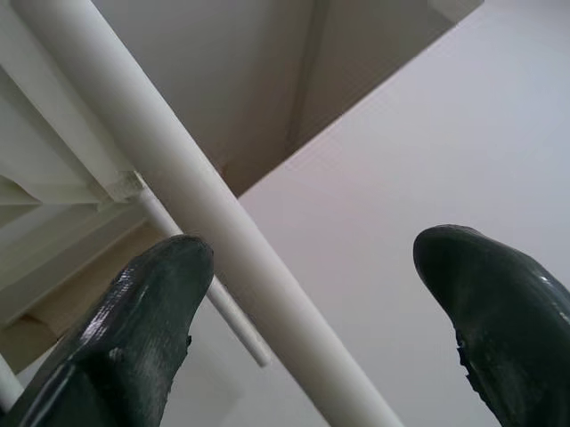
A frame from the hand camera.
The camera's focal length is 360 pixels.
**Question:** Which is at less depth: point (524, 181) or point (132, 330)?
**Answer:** Point (132, 330)

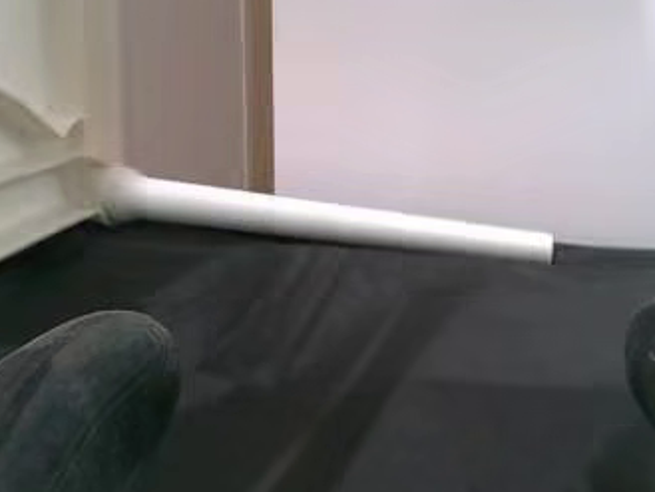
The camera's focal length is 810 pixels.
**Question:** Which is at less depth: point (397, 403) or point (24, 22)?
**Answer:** Point (397, 403)

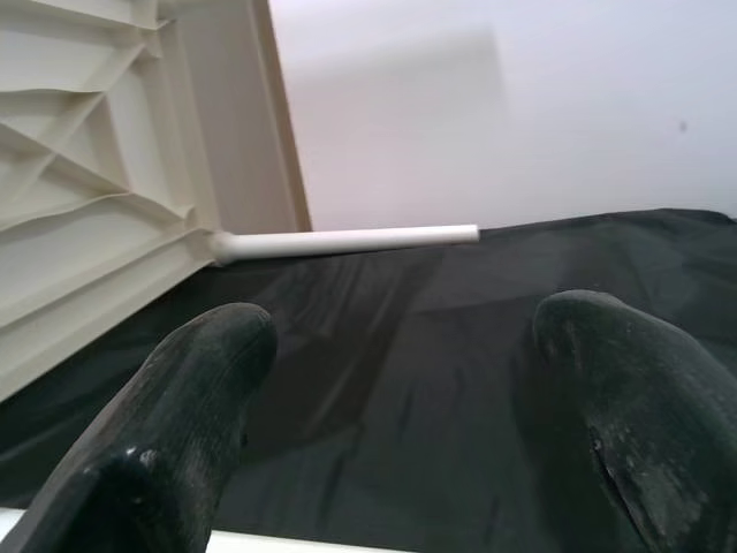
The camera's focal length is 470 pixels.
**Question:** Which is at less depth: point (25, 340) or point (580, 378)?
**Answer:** Point (580, 378)

